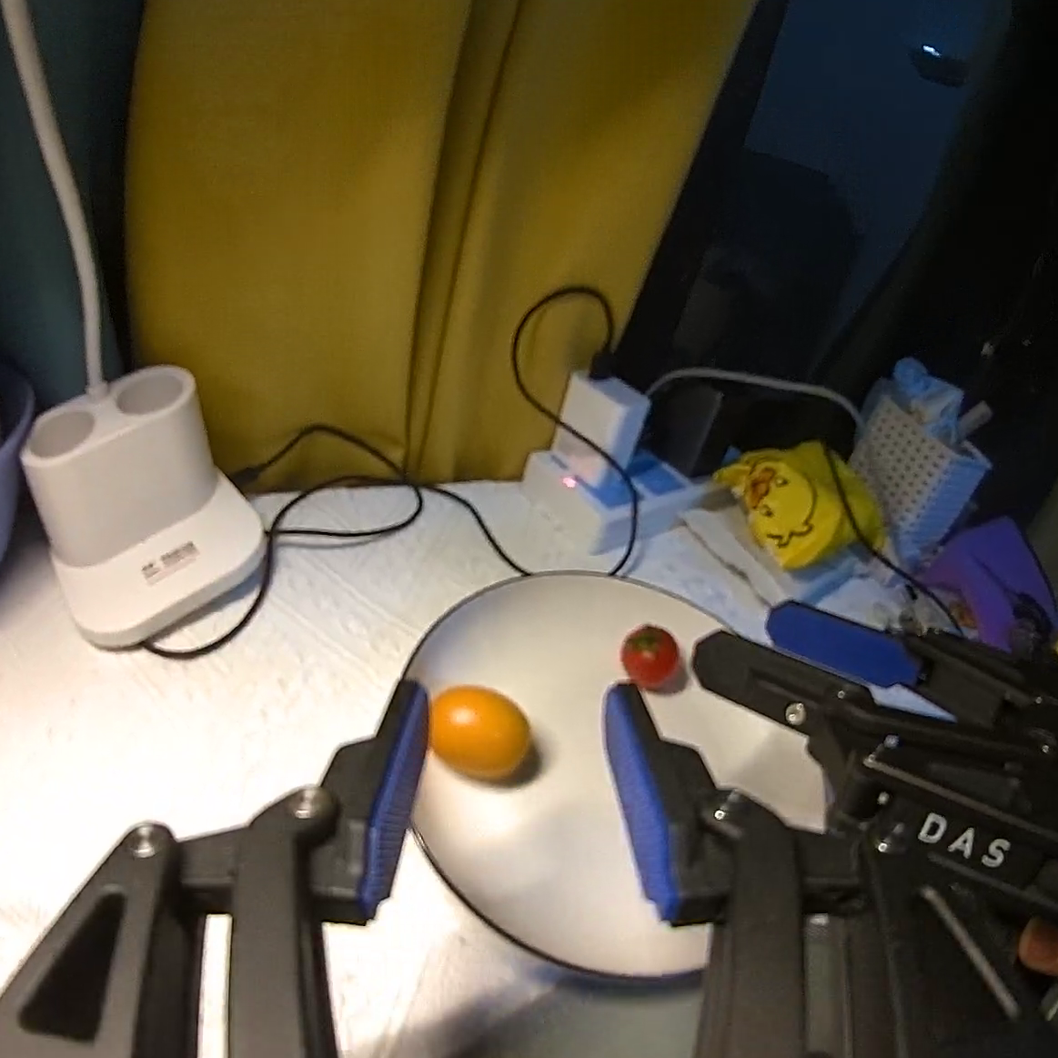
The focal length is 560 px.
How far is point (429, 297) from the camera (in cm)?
24.5
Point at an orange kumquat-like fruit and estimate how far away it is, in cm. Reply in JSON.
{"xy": [478, 730], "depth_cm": 17.1}
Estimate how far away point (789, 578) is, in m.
0.307
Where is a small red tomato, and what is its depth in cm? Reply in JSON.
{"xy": [649, 656], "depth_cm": 22.1}
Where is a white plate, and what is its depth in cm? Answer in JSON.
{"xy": [563, 874], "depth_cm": 16.8}
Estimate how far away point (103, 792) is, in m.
0.144
